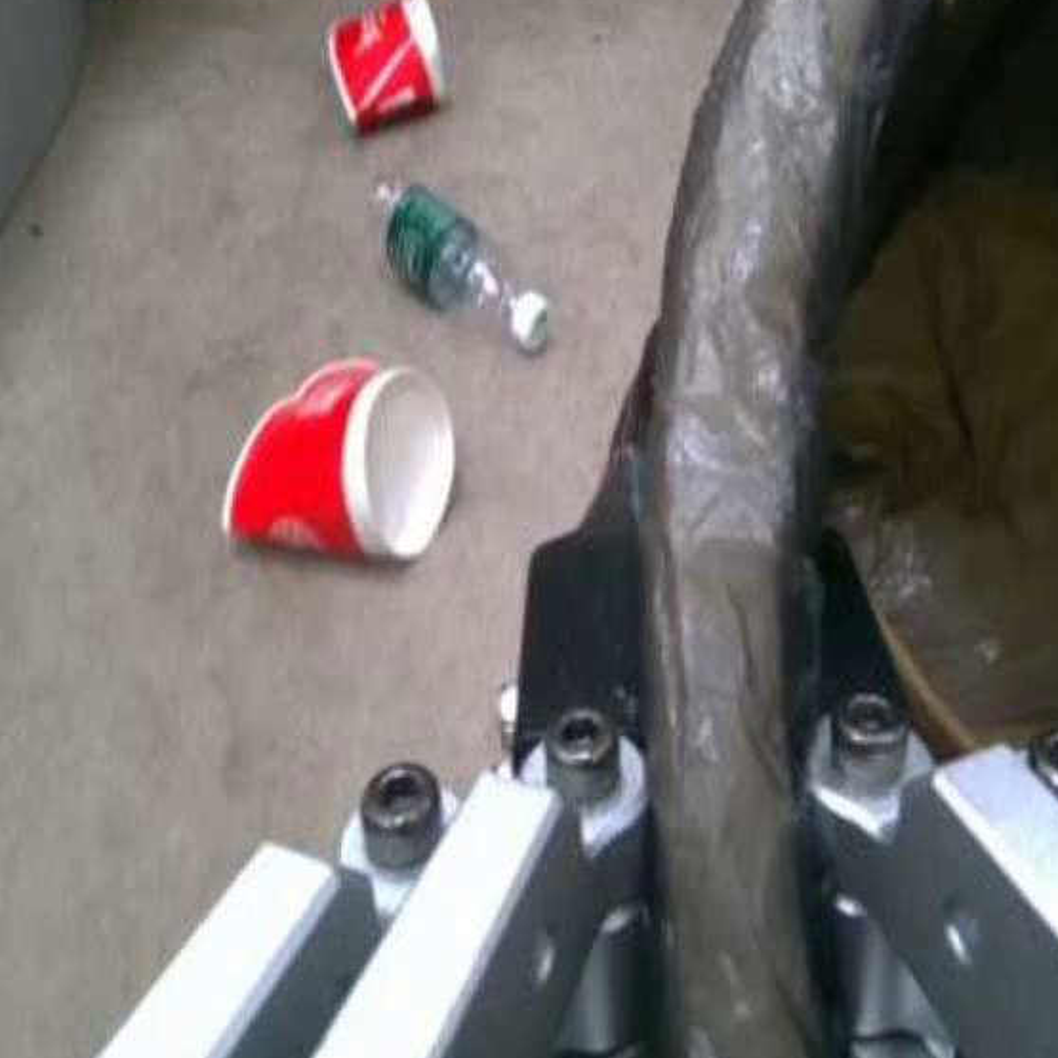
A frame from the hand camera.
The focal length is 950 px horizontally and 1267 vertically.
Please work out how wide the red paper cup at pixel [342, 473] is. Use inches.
5.4 in
